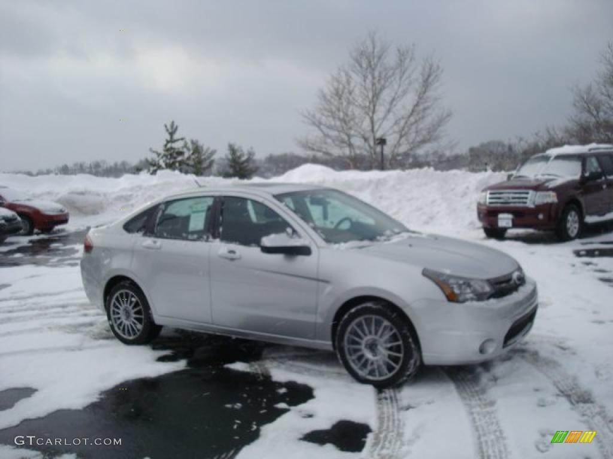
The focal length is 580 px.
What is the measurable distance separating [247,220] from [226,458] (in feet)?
7.30

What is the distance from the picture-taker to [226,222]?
5289 millimetres

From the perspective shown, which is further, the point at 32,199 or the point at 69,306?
the point at 32,199

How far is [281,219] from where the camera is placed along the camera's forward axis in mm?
5004

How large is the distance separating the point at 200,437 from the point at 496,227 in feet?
31.6

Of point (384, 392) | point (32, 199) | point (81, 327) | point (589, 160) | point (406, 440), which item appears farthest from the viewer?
point (32, 199)

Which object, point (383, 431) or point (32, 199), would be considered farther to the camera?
point (32, 199)

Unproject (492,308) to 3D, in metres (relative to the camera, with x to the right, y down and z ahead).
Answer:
(1.37, 0.58, 4.27)

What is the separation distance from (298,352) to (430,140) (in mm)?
38562

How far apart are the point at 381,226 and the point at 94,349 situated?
3.06 metres

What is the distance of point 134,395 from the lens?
14.9 feet

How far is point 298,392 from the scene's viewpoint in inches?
178

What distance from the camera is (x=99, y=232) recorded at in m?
6.20

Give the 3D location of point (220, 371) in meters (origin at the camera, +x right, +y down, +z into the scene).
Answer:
(-0.75, 1.24, 5.05)

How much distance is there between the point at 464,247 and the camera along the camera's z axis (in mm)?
5133

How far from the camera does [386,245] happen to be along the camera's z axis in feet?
15.9

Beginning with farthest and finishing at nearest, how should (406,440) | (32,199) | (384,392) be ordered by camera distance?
1. (32,199)
2. (384,392)
3. (406,440)

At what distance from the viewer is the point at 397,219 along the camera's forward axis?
1716 cm

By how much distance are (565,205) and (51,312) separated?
9631 millimetres

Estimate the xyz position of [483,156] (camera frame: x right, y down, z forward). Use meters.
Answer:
(16.25, -6.74, 53.41)

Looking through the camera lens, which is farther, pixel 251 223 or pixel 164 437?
pixel 251 223

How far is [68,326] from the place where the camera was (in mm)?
6547

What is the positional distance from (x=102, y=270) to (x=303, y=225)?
7.68 ft
